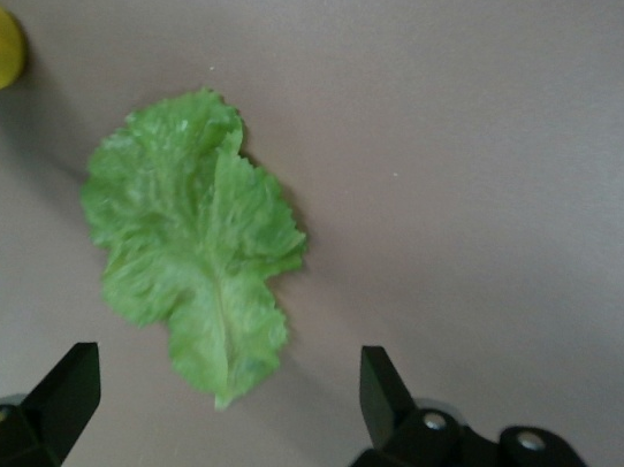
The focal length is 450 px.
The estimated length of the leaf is 15 cm.
